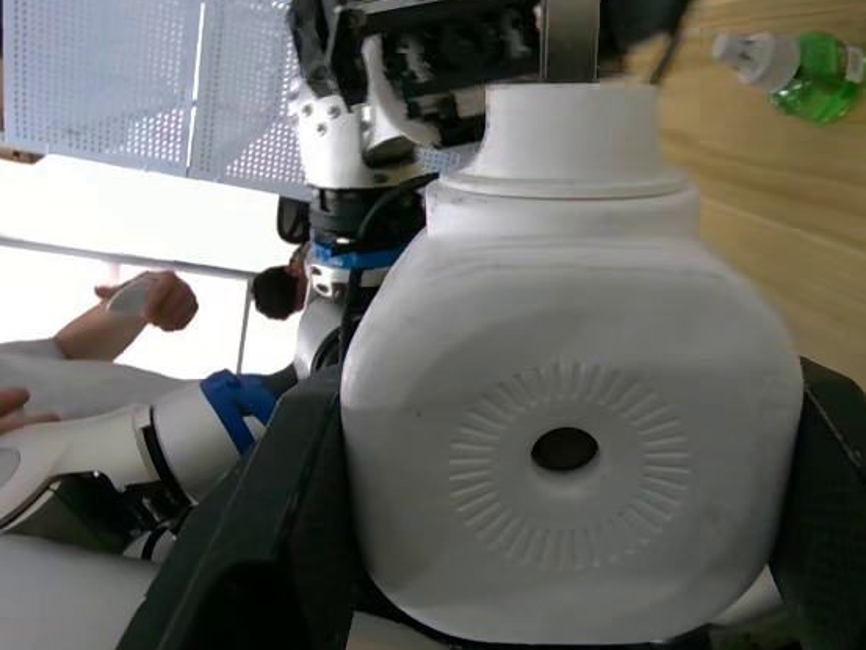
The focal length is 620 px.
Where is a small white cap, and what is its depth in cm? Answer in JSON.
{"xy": [766, 57], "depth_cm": 31.1}
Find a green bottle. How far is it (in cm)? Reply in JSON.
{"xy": [815, 75], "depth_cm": 31.8}
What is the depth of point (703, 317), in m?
0.068
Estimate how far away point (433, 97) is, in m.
0.200
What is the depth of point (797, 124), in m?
0.361
